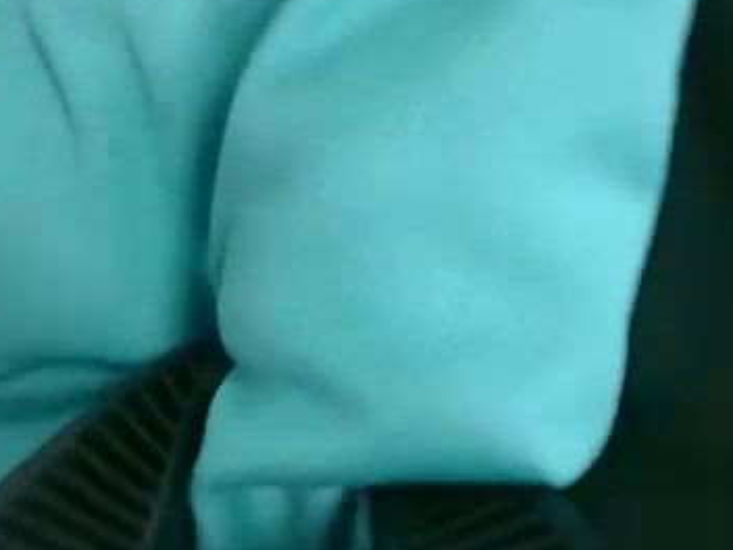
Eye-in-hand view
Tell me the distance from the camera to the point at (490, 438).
About 10.5 cm
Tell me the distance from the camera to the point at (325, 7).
About 11.2 cm
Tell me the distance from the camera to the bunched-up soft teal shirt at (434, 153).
About 10.6 cm
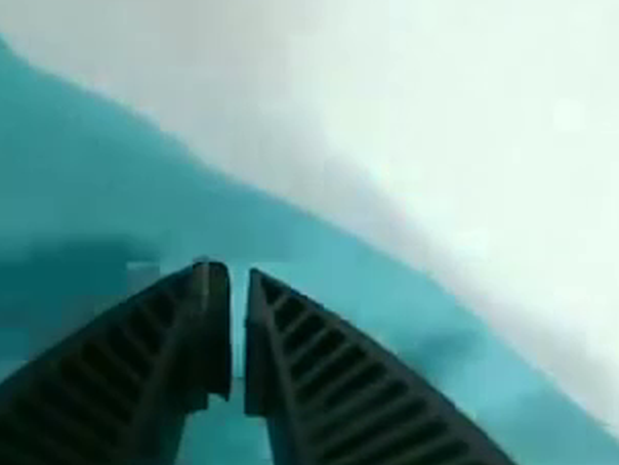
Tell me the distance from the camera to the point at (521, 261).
About 16.8 cm
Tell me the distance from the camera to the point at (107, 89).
About 15.4 cm
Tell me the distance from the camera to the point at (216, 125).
About 15.7 cm
